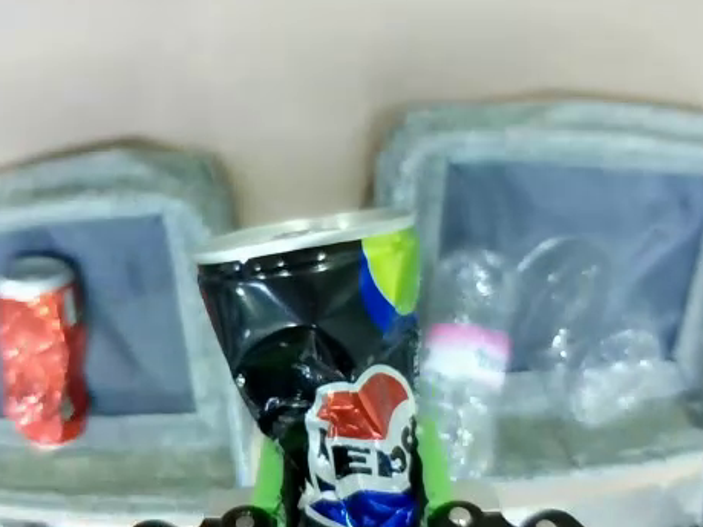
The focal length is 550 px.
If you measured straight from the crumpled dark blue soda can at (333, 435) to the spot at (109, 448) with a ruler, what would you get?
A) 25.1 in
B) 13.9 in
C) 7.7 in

B

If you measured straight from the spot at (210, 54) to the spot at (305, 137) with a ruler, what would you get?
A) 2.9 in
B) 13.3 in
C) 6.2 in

A

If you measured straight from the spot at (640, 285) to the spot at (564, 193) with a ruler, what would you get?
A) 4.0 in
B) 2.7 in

A

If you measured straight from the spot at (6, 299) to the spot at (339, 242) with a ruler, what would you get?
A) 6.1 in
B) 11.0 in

B

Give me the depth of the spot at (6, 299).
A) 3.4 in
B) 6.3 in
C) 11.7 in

C

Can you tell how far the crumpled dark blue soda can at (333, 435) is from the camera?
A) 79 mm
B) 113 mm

B

